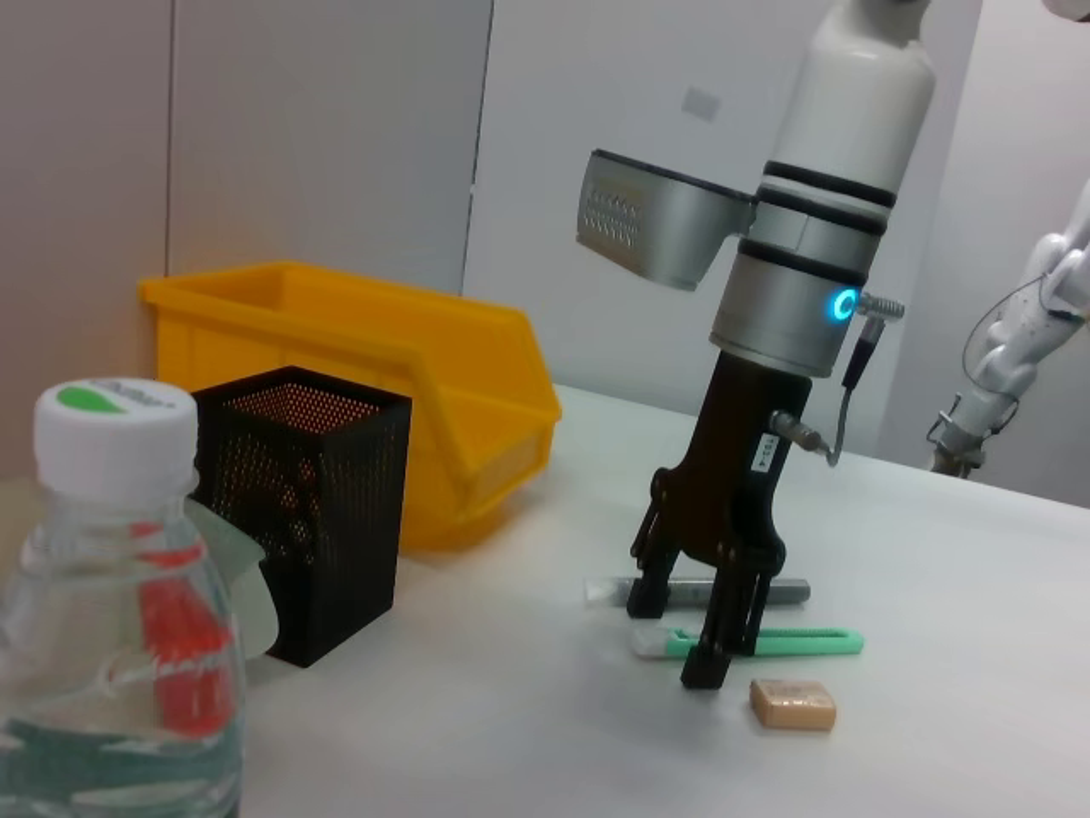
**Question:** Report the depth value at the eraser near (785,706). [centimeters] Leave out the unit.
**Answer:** 45.3

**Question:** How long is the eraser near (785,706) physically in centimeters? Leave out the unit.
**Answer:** 3.6

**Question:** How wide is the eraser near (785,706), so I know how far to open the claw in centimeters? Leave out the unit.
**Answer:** 2.1

